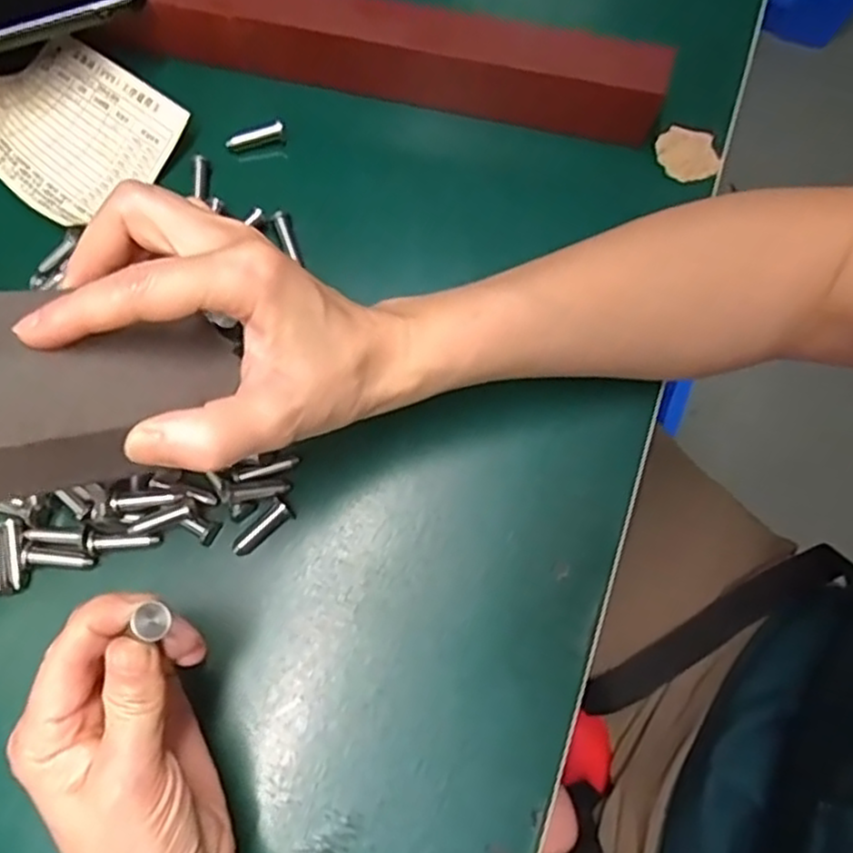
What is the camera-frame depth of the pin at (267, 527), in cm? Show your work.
Opposite edges: (233, 551), (288, 504)
Actual span across the line of sight ≈ 3.2 cm
Span in pixels = sqrt((288 - 233)^2 + (551 - 504)^2) = 72 px
Focal length ≈ 730 px
Depth = focal length * actual span / span in pixels = 730 * 3.2 / 72 = 32.4 cm
